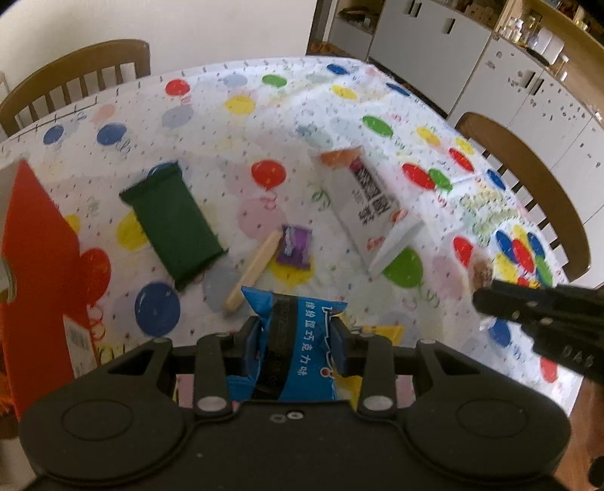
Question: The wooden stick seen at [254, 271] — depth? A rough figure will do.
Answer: approx. 21 cm

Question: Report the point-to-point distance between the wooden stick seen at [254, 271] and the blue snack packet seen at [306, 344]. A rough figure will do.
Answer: approx. 10 cm

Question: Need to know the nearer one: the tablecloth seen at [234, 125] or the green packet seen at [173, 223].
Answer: the green packet

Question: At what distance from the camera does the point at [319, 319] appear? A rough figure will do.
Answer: approx. 14 cm

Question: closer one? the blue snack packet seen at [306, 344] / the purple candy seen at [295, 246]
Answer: the blue snack packet

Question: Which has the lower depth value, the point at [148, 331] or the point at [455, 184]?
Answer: the point at [148, 331]

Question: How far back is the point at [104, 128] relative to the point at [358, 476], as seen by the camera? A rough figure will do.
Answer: approx. 24 cm

